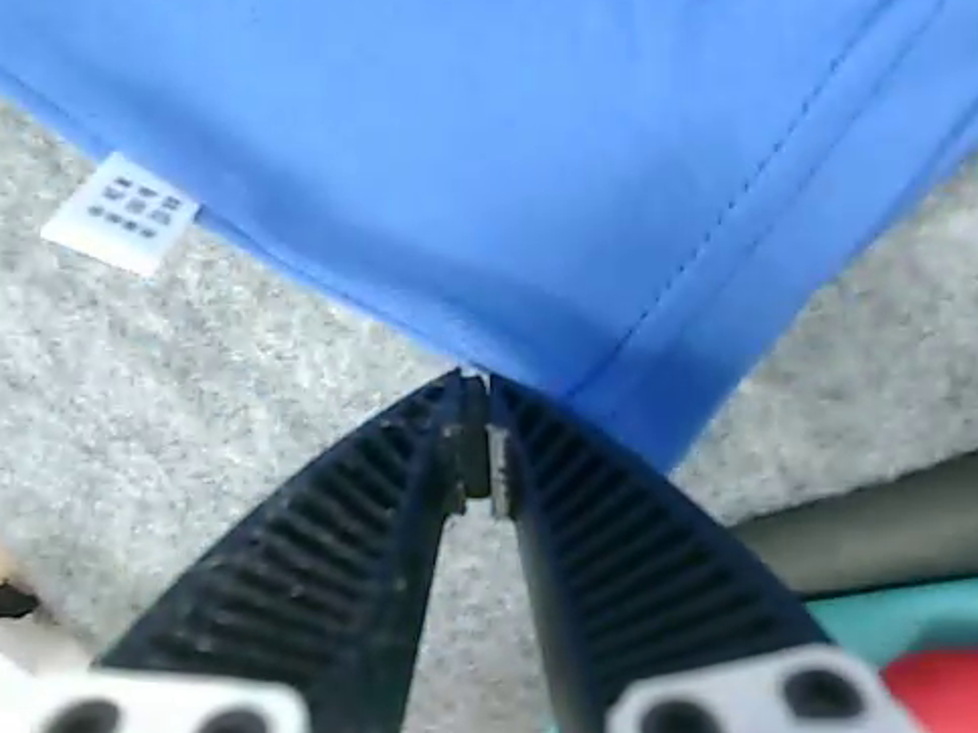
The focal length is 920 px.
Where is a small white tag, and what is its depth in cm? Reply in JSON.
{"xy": [126, 217], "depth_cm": 15.6}
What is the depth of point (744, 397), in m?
0.169
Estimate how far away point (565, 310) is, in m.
0.157
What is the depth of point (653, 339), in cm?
15.5
